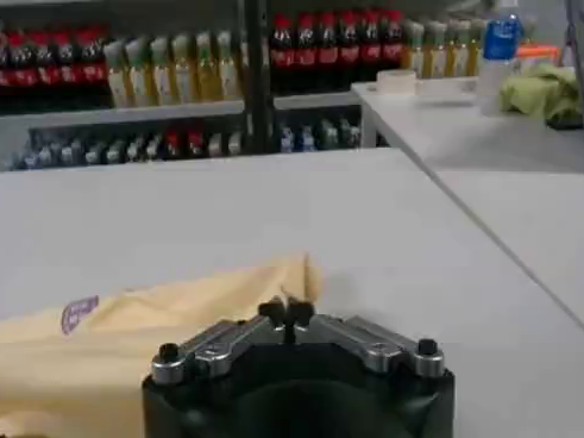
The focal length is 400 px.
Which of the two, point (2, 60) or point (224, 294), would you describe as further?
point (2, 60)

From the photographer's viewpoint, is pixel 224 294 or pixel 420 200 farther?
pixel 420 200

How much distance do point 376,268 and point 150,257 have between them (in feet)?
0.698

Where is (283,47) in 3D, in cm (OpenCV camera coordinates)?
(-2.8, -54.5, 125.8)

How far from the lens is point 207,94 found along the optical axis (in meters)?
1.301

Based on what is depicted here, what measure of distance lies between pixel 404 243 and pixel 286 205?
0.148m

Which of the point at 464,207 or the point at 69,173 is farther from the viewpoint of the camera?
the point at 69,173

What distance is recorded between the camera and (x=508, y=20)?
2.622ft

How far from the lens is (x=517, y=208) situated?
441mm

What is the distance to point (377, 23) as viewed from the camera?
1.279 m

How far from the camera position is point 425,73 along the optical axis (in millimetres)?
1334

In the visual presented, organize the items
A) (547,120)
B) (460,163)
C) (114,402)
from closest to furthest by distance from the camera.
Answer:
(114,402) < (460,163) < (547,120)

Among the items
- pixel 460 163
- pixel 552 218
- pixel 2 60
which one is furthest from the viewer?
pixel 2 60

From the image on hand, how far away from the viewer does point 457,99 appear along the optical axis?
925 millimetres

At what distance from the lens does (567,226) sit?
404mm

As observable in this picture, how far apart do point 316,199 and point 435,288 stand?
194 mm

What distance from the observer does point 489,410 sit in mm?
226

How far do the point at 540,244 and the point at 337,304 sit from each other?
0.698 feet

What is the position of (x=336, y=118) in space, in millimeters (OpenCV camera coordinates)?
(166, -383, 1520)

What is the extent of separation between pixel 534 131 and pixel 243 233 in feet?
1.871

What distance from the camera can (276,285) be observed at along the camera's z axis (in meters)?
0.287

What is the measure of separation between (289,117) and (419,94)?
627mm

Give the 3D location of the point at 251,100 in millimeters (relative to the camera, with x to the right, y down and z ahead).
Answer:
(-127, -366, 1225)
